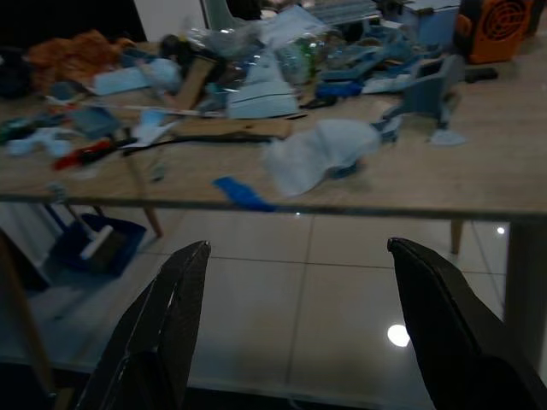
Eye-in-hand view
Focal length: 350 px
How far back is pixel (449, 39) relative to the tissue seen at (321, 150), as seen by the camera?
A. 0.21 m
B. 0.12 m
A.
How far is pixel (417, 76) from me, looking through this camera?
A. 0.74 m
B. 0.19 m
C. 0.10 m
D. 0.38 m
D.
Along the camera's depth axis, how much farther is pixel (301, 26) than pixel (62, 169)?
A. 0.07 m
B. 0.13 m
B.
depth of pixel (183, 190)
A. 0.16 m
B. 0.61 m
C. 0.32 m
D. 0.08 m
C.
